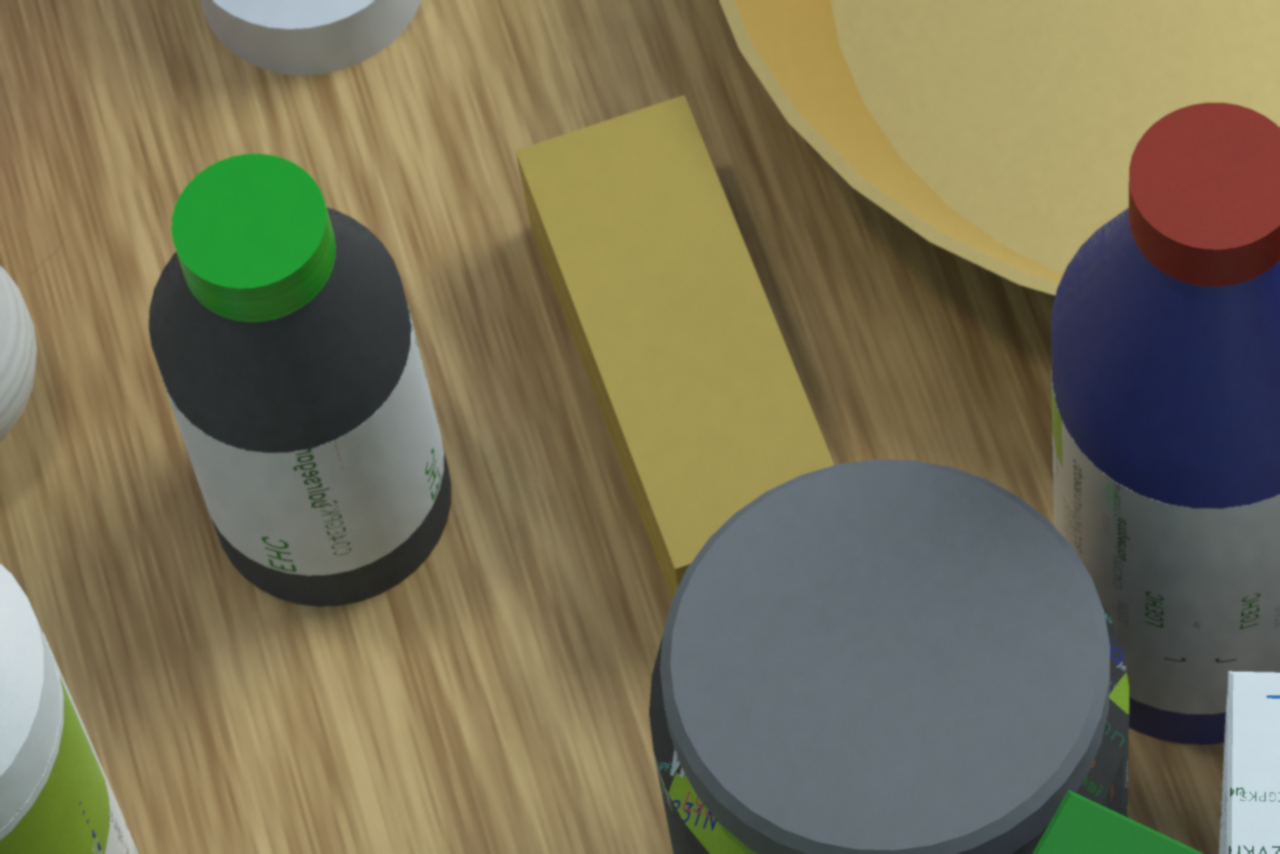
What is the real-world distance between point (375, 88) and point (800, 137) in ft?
0.31

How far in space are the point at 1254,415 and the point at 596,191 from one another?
0.649ft

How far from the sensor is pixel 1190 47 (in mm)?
1067

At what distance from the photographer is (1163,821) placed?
0.98m

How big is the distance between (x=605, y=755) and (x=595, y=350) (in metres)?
0.08

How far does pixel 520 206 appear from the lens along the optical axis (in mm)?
1067

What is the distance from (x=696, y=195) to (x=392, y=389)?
9.5 cm

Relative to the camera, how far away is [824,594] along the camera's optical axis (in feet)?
2.88

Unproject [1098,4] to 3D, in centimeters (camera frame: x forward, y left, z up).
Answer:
(107.4, -10.1, 9.3)

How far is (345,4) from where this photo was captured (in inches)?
42.23

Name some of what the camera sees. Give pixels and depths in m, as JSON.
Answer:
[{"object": "block", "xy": [669, 323], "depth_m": 1.013}, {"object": "bottle", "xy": [1178, 415], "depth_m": 0.880}]

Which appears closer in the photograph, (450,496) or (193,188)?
(193,188)

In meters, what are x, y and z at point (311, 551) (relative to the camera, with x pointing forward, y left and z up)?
(1.001, 0.067, -0.025)

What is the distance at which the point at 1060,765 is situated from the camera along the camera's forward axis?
0.86m

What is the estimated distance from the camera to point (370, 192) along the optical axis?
1.07 meters

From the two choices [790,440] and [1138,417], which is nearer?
[1138,417]

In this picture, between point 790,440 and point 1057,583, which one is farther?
point 790,440

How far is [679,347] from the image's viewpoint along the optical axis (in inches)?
39.77
